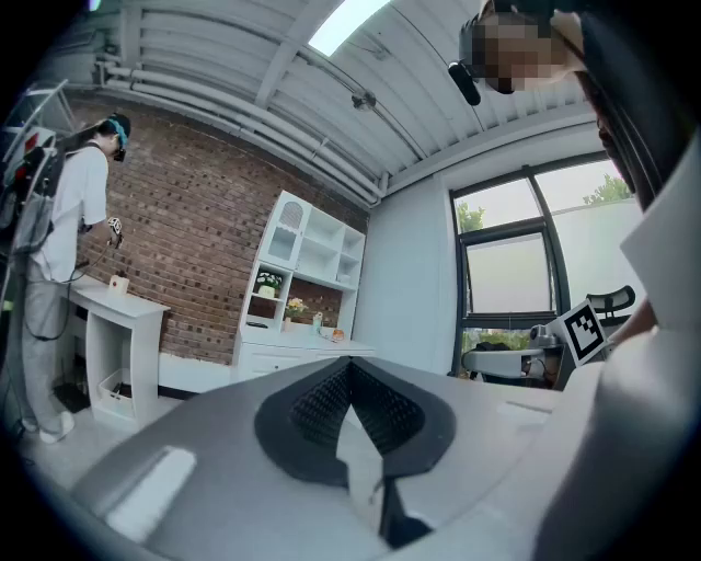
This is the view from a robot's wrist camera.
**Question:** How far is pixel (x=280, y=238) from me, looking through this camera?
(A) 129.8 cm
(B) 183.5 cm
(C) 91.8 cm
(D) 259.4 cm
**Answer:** (A) 129.8 cm

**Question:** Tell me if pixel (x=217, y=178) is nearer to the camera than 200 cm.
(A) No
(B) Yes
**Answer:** (B) Yes

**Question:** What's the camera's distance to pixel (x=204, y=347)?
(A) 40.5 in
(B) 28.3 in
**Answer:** (A) 40.5 in

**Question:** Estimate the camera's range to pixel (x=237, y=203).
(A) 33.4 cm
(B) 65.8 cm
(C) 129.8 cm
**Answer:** (C) 129.8 cm

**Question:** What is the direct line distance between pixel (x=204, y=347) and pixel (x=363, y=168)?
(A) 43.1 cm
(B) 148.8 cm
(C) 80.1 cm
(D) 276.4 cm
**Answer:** (D) 276.4 cm

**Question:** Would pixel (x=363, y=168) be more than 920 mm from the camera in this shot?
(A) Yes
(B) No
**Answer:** (A) Yes

